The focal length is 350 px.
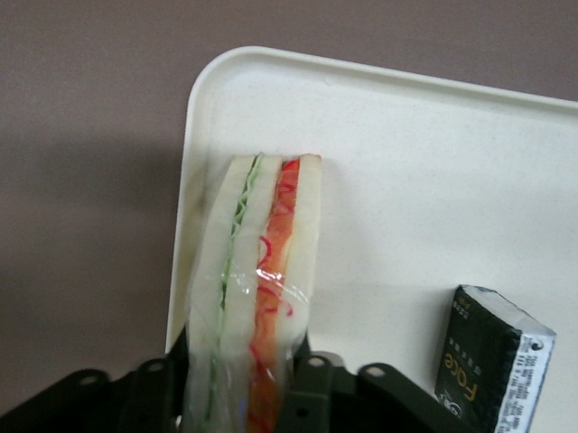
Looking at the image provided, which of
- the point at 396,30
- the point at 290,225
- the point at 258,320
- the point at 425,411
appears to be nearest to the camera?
the point at 425,411

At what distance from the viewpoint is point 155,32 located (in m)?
0.183

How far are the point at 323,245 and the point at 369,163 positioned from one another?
53 millimetres

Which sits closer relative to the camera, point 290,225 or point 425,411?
point 425,411

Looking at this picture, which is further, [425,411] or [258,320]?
[258,320]

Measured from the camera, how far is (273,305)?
0.131 metres

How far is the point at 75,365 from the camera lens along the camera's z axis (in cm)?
22.0

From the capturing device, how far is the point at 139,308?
0.213 metres

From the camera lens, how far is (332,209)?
200 mm

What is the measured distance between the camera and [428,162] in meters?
0.196

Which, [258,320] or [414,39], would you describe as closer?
[258,320]

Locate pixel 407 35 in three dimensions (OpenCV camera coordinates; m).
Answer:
(0.062, -0.099, 0.184)

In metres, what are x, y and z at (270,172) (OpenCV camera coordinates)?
(-0.011, -0.025, 0.183)

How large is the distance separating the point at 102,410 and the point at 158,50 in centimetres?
16.9

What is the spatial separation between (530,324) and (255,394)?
137 mm

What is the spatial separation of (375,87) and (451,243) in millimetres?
100

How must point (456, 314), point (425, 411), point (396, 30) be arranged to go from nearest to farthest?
point (425, 411), point (396, 30), point (456, 314)

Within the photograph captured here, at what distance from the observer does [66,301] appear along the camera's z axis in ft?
0.693

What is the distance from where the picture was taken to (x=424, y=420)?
3.49 inches

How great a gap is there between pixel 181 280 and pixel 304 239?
0.089 m

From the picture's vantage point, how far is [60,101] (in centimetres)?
18.9

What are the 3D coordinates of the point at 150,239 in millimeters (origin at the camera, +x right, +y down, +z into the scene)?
(-83, 11, 205)

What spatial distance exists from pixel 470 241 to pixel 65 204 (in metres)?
0.236
